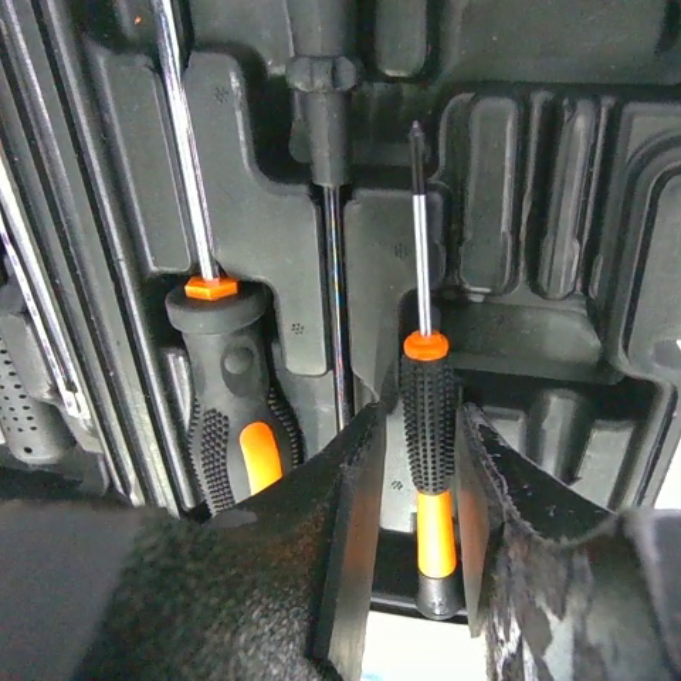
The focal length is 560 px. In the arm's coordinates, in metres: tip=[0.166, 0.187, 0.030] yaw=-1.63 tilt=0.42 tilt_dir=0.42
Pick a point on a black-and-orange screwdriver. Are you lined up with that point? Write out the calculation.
Black-and-orange screwdriver: at (427, 376)
Where the gripper would land: (419, 416)
Gap right in the image ≈ 0.005 m
Gap up in the image ≈ 0.019 m
Image right, in the arm's axes = (cos(yaw), sin(yaw)) = (cos(-1.63), sin(-1.63)) = (-0.059, -0.998)
Image up, in the arm's axes = (-sin(yaw), cos(yaw)) = (0.998, -0.059)
Move = gap right × image right + gap up × image up = 0.005 × (-0.059, -0.998) + 0.019 × (0.998, -0.059) = (0.019, -0.006) m
New position = tip + move = (0.166, 0.187) + (0.019, -0.006) = (0.185, 0.181) m
Distance to move = √(0.019² + (-0.006)²) = 0.01992 m
Lined up (within 0.02 m)? 0.01992 < 0.02, so yes
